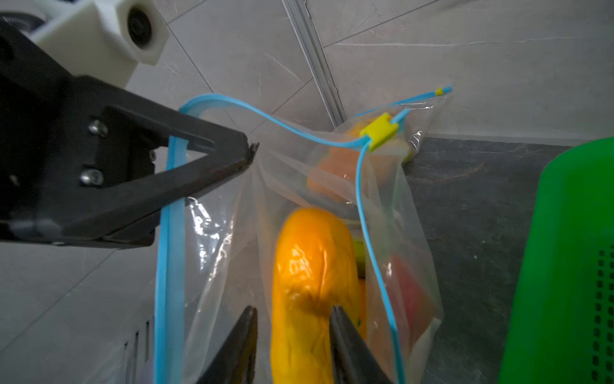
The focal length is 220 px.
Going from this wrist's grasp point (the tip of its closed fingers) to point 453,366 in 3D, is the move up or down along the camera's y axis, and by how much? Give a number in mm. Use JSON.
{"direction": "down", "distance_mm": 118}

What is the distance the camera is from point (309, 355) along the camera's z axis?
4.04 inches

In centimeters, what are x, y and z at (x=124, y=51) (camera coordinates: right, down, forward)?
(-10.2, -7.8, 12.7)

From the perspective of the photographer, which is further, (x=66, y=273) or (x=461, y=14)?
(x=66, y=273)

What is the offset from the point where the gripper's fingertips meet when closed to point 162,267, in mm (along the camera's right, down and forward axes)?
(-62, -19, 3)

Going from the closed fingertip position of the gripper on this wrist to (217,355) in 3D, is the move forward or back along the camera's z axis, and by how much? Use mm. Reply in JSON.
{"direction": "back", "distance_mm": 28}

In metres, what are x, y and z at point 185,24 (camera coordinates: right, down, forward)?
(-0.225, -0.319, 0.437)

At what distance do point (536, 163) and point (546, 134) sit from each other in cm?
5.7

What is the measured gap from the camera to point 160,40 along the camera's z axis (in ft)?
0.46

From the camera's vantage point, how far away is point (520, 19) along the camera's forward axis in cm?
29.1

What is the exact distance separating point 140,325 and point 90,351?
0.09 meters

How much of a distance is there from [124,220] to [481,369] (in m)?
0.32

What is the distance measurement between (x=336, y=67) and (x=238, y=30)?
0.847 ft

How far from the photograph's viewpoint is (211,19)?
0.46 m

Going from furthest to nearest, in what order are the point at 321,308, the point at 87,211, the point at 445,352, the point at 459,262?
1. the point at 459,262
2. the point at 445,352
3. the point at 321,308
4. the point at 87,211

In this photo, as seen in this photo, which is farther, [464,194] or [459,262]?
[464,194]

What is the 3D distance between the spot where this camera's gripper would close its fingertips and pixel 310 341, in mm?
22

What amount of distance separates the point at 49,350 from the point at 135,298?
15.7cm

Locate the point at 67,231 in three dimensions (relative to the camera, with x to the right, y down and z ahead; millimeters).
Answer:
(-84, 14, 79)

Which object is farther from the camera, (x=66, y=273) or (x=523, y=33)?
(x=66, y=273)

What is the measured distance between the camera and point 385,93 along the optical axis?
0.52 meters

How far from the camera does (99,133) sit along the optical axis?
9.4cm

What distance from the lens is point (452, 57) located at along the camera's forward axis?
0.38 m

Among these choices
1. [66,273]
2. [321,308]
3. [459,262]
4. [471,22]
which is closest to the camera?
[321,308]

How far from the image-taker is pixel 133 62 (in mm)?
136

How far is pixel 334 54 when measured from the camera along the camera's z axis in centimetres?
55.8

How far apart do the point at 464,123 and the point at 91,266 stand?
0.80 m
